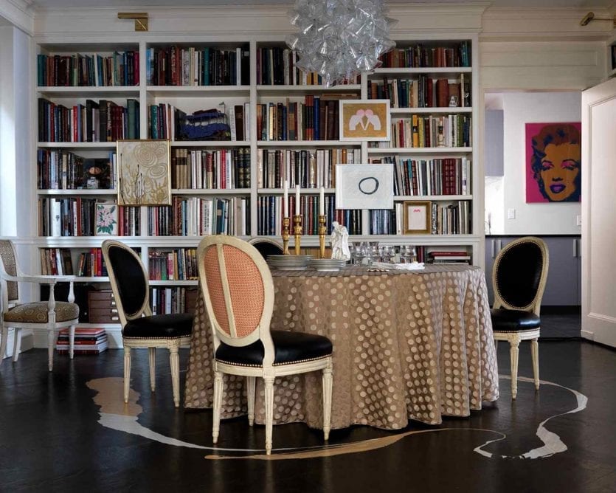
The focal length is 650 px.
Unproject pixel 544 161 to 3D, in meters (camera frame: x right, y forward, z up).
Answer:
(3.07, 8.48, 1.10)

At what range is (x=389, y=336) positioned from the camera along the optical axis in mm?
3156

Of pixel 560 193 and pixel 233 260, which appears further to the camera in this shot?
pixel 560 193

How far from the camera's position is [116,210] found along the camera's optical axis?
5.98 m

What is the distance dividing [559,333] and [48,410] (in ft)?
15.9

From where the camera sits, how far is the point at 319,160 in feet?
19.2

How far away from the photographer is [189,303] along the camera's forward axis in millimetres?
5844

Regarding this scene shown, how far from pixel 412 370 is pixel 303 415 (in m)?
0.62

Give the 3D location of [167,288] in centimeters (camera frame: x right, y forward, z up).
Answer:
(-129, 601, -38)

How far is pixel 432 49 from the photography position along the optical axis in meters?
5.92

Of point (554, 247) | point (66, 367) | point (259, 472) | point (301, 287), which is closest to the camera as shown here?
point (259, 472)

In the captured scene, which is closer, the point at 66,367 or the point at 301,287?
the point at 301,287

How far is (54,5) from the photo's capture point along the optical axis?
228 inches

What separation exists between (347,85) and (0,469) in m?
4.22

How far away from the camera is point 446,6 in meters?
5.73

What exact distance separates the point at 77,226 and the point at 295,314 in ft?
11.2

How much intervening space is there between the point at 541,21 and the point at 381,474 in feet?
15.9

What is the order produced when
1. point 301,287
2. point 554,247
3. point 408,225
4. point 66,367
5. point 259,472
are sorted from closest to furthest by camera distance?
point 259,472 < point 301,287 < point 66,367 < point 408,225 < point 554,247

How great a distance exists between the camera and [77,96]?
243 inches

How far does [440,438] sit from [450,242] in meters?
2.98

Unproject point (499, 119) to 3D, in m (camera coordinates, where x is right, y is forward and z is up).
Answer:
(2.50, 8.53, 1.65)

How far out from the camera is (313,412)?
326 centimetres

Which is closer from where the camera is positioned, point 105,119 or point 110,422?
point 110,422
